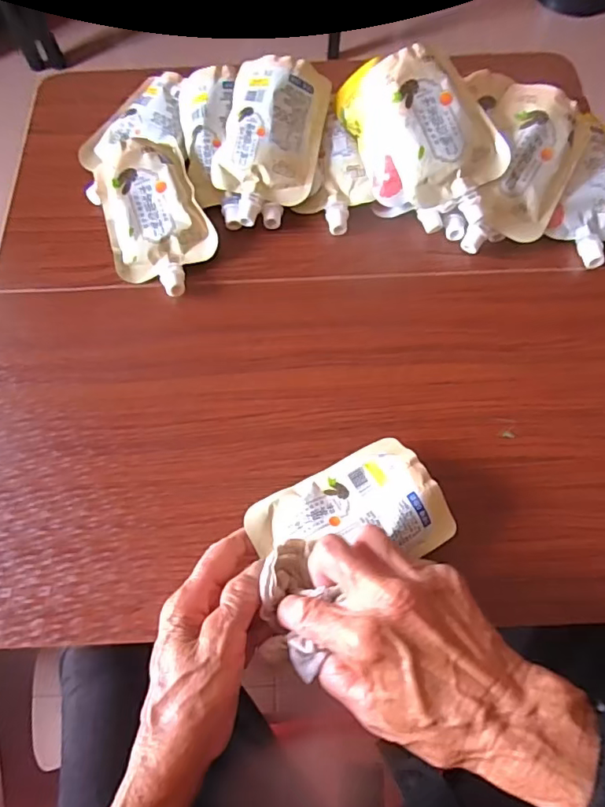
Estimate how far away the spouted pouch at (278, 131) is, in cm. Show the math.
Opposite edges: (286, 55), (248, 227)
True span: about 16.0 cm
Span in the image = sqrt((286 - 248)^2 + (227 - 55)^2) = 176 px
Focal length: about 520 px
Depth = focal length * true span / span in the image = 520 * 16.0 / 176 = 47.3 cm
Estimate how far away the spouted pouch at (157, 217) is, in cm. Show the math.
Opposite edges: (116, 153), (184, 292)
True span: about 13.7 cm
Span in the image = sqrt((184 - 116)^2 + (292 - 153)^2) = 155 px
Depth = focal length * true span / span in the image = 520 * 13.7 / 155 = 46.0 cm
